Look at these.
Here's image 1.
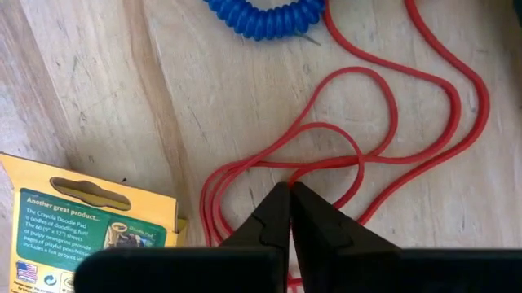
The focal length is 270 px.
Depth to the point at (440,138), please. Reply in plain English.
Close to 0.089 m.

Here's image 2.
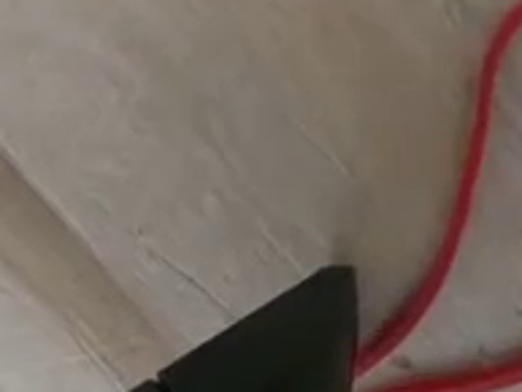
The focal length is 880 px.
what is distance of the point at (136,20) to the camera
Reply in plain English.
0.094 m.

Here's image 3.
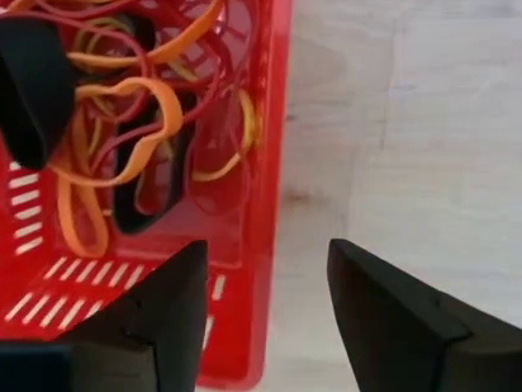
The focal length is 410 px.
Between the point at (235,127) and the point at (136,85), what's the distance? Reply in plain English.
Approximately 0.041 m.

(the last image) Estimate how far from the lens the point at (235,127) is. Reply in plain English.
Around 0.156 m.

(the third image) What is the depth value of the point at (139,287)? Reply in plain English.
The point at (139,287) sits about 0.074 m away.

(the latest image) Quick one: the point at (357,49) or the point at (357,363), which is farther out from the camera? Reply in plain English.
Looks like the point at (357,49).

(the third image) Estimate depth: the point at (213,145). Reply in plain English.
Roughly 0.159 m.

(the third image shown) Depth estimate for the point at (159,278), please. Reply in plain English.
I'd estimate 0.078 m.

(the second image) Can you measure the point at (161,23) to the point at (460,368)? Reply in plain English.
roughly 0.052 m

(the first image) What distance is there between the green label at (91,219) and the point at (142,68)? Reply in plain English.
Roughly 0.060 m.

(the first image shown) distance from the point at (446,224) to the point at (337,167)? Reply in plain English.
Somewhere around 0.041 m.

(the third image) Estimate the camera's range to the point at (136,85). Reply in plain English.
It's 0.132 m away.

